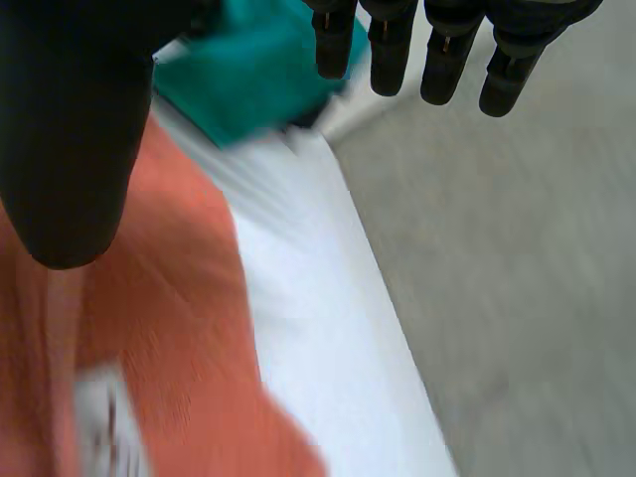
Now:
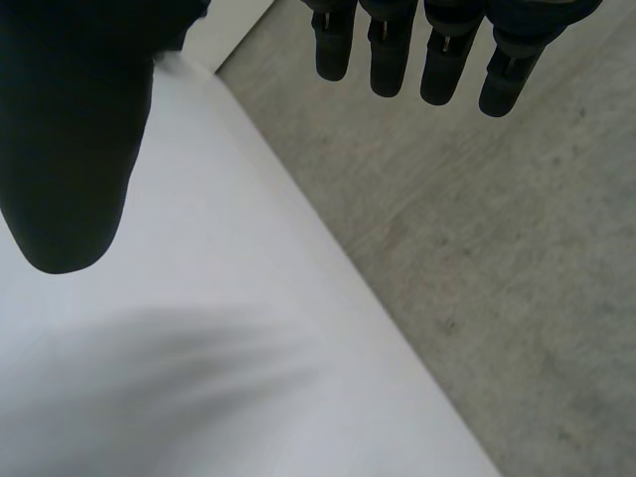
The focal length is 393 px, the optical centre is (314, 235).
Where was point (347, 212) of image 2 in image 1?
[439, 343]
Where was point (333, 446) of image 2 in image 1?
out of view
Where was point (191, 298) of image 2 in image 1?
out of view
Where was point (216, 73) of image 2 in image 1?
[328, 142]
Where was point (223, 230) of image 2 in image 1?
[324, 390]
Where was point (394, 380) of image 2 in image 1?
out of view
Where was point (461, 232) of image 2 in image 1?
[583, 424]
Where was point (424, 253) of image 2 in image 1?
[527, 432]
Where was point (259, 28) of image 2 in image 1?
[386, 109]
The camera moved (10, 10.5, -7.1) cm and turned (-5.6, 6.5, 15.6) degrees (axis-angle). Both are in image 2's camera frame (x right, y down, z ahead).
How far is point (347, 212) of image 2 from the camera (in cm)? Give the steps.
In image 1: (439, 343)
Lens distortion: small
Corrected for the turn = (439, 343) rotated by (5.6, -6.5, -15.6) degrees = (408, 271)
Shift in x = 408 - 347 = 61 px
Pixels from centre = 408 - 314 = 94 px
Depth = (focal length * move right - pixels from centre * move ahead) / shift = (393 * 10 - 94 * (-7.1)) / 61 = (3930 - (-667.4)) / 61 = 4597.4 / 61 = 75.4 cm
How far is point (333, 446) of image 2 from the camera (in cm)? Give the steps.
In image 1: out of view, so can't triangulate
Depth by eye ≈ 31.3 cm
